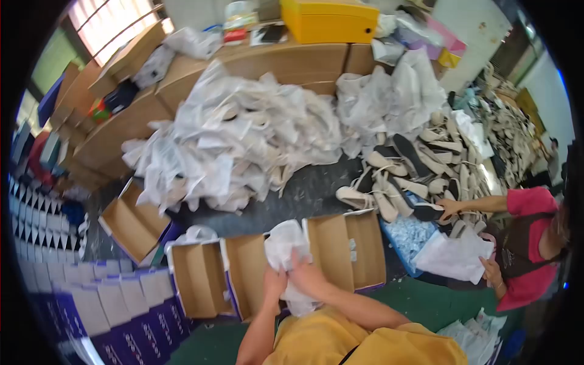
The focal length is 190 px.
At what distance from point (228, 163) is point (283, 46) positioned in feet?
1.537

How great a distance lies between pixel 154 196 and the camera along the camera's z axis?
0.544 m

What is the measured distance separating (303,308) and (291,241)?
22.1 cm

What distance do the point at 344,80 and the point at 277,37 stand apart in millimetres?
339

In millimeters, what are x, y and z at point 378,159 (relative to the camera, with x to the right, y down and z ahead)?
(328, -109, 682)

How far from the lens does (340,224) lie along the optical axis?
2.133 feet

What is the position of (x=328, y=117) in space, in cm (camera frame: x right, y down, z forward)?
(13.3, -28.3, 71.0)

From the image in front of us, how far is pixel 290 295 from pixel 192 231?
1.501 feet

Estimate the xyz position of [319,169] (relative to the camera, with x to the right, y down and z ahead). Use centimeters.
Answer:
(10.5, -7.9, 81.0)

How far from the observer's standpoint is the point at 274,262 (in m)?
0.540

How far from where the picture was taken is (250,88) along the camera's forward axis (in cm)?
53.2

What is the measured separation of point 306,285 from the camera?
462 millimetres

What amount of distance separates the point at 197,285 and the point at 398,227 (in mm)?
858

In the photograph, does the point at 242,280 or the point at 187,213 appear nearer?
the point at 242,280

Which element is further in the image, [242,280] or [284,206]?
[284,206]

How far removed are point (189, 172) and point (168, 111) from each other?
325mm

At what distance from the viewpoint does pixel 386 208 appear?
0.615 meters

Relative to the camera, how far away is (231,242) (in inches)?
26.47

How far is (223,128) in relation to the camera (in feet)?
1.793

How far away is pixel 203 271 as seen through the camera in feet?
2.010
